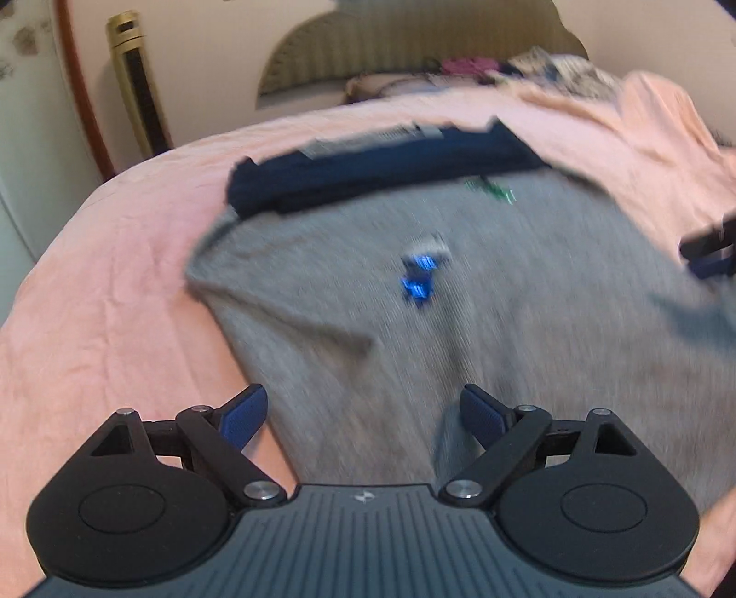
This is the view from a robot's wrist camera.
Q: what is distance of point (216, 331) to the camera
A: 22.1 cm
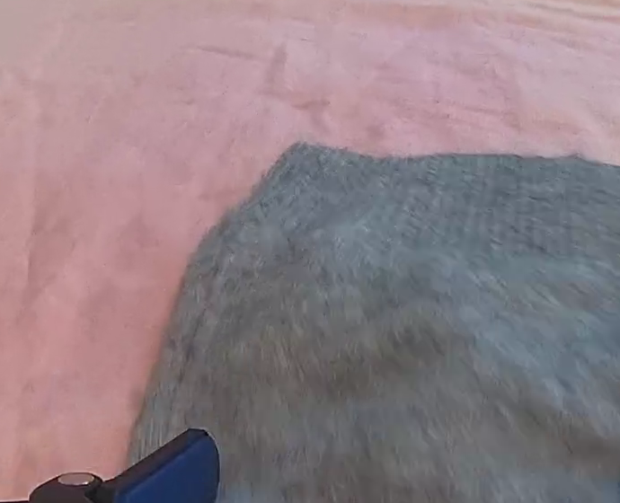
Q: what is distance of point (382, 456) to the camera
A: 15.5 cm
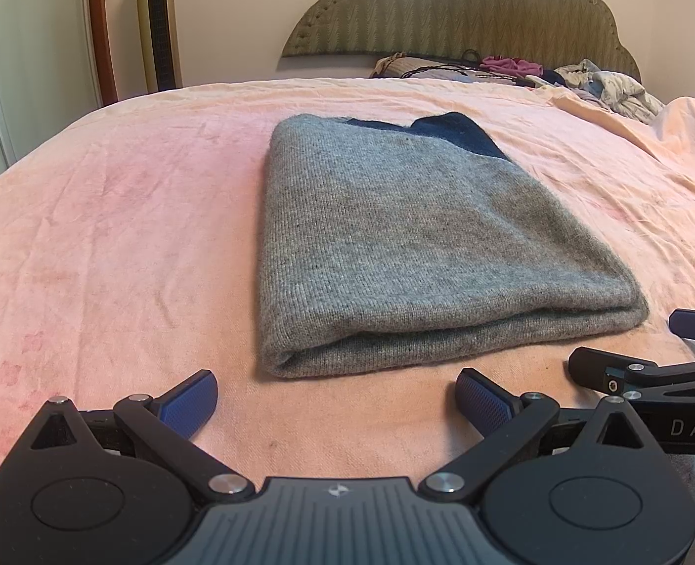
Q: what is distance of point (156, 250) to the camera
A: 21.4 cm
